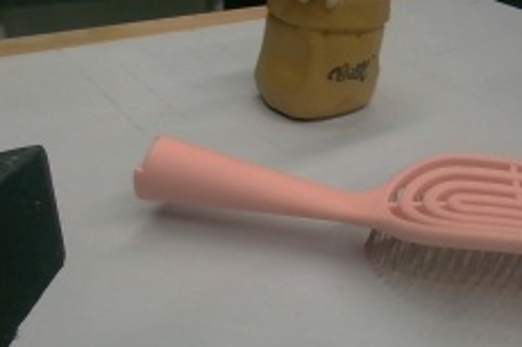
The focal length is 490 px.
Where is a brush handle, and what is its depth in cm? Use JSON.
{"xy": [187, 175], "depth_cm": 21.3}
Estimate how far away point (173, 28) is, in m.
0.487
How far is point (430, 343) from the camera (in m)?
0.186
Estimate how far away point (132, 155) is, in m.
0.276
